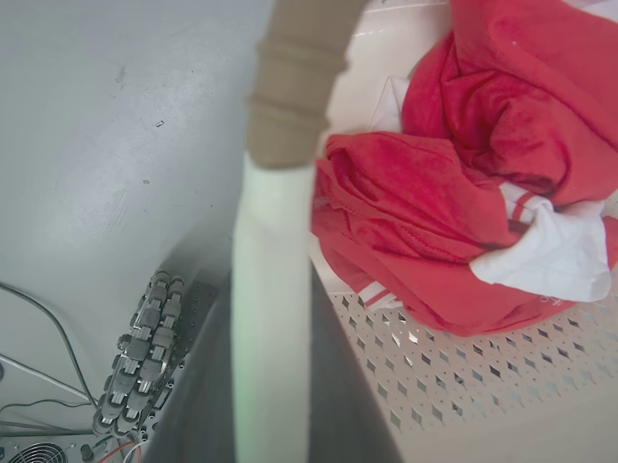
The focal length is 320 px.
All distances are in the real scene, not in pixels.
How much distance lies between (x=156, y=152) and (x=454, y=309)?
364mm

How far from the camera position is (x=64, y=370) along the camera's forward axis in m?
0.473

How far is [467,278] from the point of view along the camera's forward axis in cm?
19.5

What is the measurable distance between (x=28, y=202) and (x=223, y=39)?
12.65 inches

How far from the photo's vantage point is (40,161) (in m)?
0.354

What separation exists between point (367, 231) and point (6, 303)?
0.523 m

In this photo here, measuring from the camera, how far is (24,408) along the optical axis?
0.489 m

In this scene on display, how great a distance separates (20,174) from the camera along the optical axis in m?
0.354

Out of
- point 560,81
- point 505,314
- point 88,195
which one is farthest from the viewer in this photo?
point 88,195

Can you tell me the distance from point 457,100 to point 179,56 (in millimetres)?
312

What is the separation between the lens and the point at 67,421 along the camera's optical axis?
0.517m

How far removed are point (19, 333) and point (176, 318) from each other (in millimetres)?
305

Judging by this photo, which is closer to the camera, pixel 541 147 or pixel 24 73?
pixel 541 147

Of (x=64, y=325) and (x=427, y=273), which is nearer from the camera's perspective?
(x=427, y=273)

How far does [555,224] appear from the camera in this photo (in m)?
0.176

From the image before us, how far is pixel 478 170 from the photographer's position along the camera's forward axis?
0.188 metres

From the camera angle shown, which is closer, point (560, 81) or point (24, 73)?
point (560, 81)

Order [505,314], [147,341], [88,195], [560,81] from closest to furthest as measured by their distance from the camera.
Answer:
1. [560,81]
2. [505,314]
3. [147,341]
4. [88,195]

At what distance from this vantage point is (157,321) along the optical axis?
1.085 ft

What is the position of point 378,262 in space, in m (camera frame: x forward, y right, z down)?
(0.203, 0.044, 0.019)

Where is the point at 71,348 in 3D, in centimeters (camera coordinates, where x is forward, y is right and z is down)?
(46.0, -36.8, 18.3)

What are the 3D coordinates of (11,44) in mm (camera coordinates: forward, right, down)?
(313, -338, -214)

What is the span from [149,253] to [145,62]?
24.6 cm
